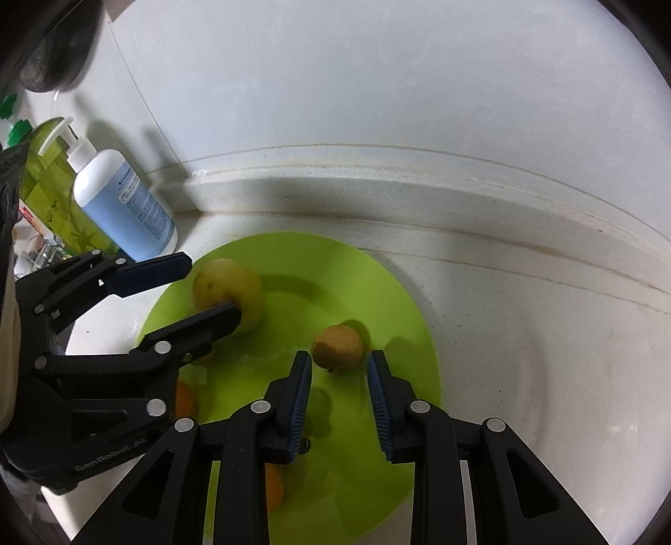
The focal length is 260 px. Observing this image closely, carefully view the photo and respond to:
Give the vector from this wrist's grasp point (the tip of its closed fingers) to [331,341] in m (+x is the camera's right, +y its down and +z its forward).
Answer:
(-0.005, -0.009, 0.002)

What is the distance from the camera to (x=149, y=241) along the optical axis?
0.641 feet

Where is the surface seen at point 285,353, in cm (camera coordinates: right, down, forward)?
(-3.4, 4.2, 15.8)

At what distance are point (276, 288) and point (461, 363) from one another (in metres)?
0.13

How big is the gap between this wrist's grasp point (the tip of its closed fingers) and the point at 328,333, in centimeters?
1.5

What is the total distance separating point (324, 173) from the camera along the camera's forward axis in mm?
180

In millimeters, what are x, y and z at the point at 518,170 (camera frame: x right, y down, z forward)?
(126, -83, 135)

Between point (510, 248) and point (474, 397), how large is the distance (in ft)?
0.40

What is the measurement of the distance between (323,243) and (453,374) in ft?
0.40

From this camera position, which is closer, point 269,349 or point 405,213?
point 269,349

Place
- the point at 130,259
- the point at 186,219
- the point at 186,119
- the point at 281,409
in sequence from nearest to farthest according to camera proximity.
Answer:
the point at 281,409 → the point at 186,119 → the point at 130,259 → the point at 186,219

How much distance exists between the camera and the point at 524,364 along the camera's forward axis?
0.13 metres

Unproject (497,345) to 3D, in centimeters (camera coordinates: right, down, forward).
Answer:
(10.4, 3.7, 14.4)

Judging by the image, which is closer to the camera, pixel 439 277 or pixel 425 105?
pixel 425 105

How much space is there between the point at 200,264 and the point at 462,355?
0.666ft

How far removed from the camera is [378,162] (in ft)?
0.55

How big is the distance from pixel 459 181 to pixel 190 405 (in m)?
0.23

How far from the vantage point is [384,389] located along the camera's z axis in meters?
0.09

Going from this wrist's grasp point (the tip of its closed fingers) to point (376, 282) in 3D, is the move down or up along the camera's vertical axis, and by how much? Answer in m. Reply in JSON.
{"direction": "up", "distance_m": 0.040}

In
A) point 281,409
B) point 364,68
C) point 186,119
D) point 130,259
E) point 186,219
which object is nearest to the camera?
point 281,409

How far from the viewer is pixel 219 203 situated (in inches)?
9.12

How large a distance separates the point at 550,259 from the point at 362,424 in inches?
7.77

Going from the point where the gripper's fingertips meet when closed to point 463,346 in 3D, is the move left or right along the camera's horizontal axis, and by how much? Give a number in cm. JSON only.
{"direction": "right", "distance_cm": 7.8}

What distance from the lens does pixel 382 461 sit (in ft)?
0.36

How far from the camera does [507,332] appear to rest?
0.15m

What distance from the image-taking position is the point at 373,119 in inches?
5.53
